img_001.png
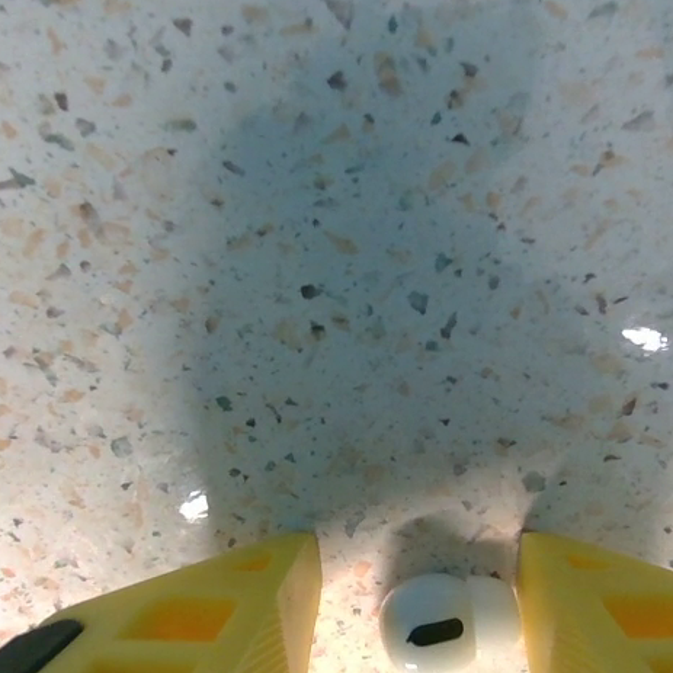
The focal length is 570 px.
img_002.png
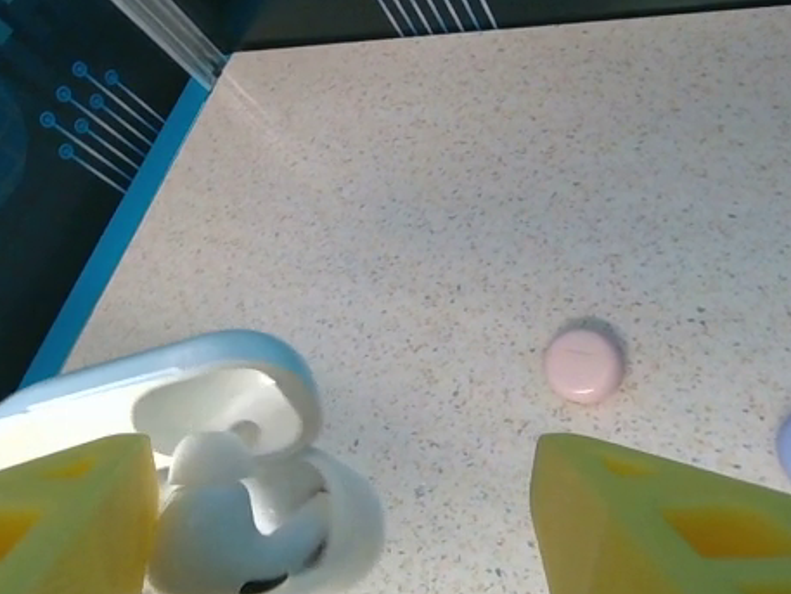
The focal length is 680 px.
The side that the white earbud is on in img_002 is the left.
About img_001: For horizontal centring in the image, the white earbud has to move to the left.
